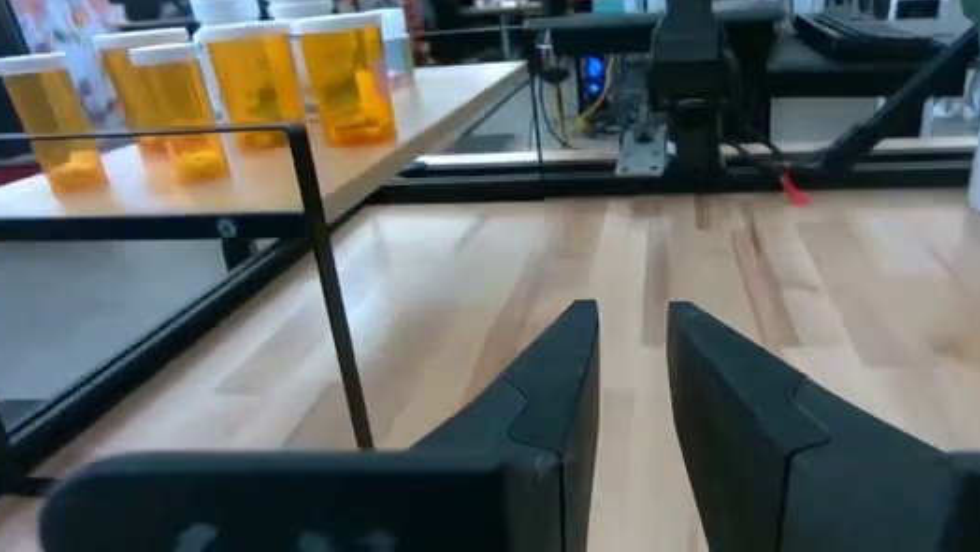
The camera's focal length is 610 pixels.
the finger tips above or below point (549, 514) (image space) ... above
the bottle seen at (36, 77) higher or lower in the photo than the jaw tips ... higher
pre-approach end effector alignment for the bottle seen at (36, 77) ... 25.9 centimetres left, 2.3 centimetres up
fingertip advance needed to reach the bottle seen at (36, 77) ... 18.2 centimetres
